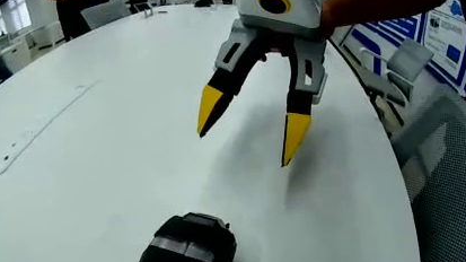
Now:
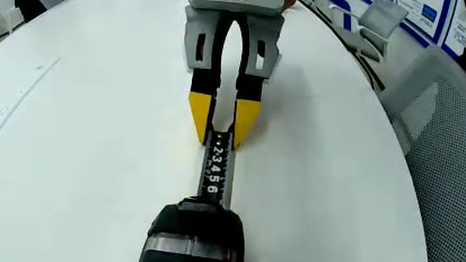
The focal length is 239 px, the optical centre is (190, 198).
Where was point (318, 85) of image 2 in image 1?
[333, 125]
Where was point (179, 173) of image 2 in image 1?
[195, 193]
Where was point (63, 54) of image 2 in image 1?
[104, 76]
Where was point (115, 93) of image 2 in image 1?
[147, 118]
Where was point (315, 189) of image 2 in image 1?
[316, 218]
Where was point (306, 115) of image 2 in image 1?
[317, 153]
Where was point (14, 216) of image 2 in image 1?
[41, 210]
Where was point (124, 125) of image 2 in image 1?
[152, 148]
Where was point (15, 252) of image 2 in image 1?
[37, 241]
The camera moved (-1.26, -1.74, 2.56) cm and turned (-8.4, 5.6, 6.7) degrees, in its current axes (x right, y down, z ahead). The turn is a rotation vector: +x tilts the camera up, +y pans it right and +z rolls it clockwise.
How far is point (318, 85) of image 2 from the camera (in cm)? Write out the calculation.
Same point in image 1: (333, 125)
Lens distortion: too large to triangulate
Depth by eye: about 28.9 cm
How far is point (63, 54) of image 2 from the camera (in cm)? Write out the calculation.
Same point in image 1: (104, 76)
Lens distortion: too large to triangulate
Depth by eye: about 39.0 cm
